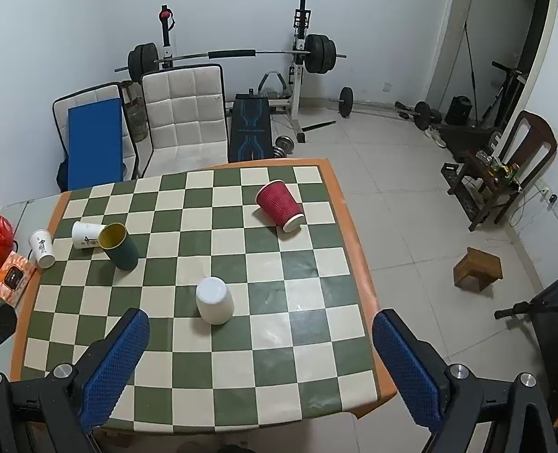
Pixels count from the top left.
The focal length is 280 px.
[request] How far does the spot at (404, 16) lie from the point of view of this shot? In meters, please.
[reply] Approximately 1.80 m.
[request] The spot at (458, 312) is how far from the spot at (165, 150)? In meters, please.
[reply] Around 1.82 m, point to point.
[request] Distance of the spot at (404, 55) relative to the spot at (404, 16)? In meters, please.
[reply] They're about 0.42 m apart.
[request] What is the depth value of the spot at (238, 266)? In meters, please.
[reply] Approximately 0.61 m.
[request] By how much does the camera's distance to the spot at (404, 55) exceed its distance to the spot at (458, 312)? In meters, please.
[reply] 0.83 m behind.
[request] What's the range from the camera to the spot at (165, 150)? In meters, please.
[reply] 1.31 m.
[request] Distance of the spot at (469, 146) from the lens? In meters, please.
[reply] Somewhere near 2.28 m.
